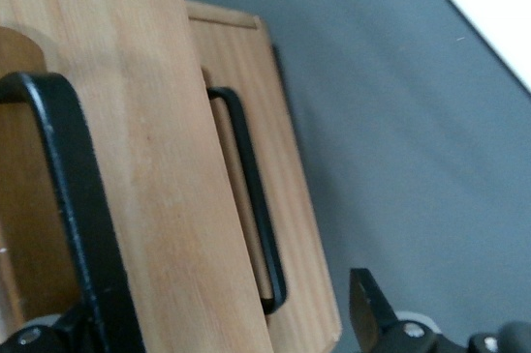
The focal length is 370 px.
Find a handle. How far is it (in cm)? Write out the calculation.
Location: (226, 94)
Endpoints: (222, 87), (278, 307)
Size in pixels = √((278 − 222)² + (307 − 87)²) = 227 px
Real size ≈ 16.5 cm
Distance from the camera = focal length × real size / size in pixels = 370 × 16.5 / 227 = 26.9 cm
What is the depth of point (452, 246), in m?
0.319
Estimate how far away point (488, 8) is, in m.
0.276
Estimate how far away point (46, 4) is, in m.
0.148
